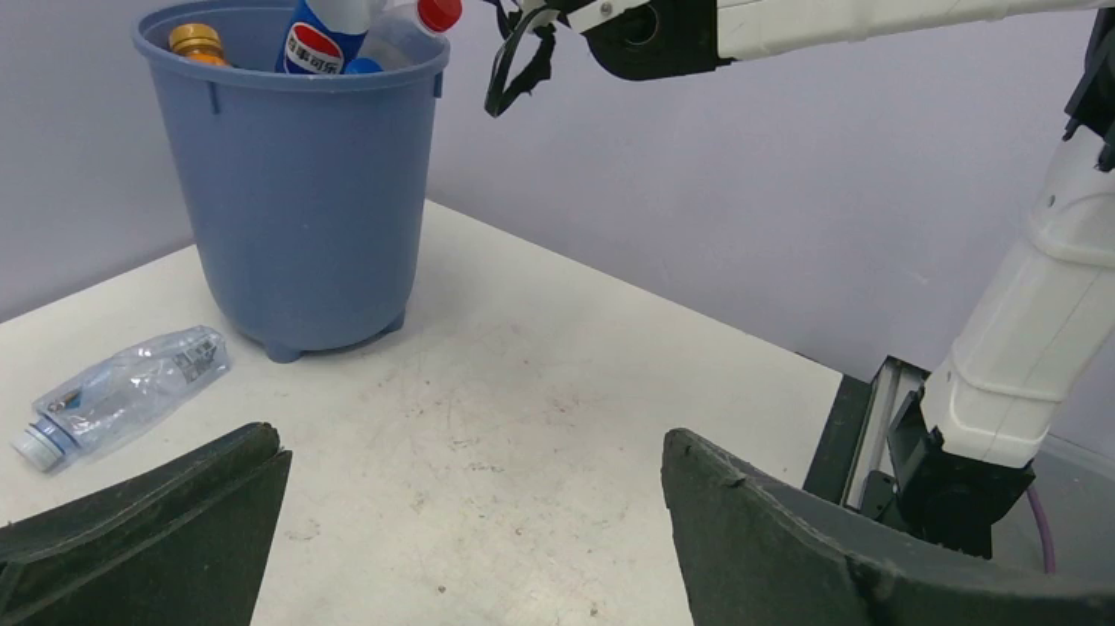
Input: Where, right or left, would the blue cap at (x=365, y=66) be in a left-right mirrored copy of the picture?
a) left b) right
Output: b
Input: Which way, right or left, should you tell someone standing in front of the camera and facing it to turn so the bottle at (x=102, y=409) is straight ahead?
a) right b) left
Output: a
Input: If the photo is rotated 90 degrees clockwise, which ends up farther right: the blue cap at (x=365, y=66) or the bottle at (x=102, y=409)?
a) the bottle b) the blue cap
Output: b
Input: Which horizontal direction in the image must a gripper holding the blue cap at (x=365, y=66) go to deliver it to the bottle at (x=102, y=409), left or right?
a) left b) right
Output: a
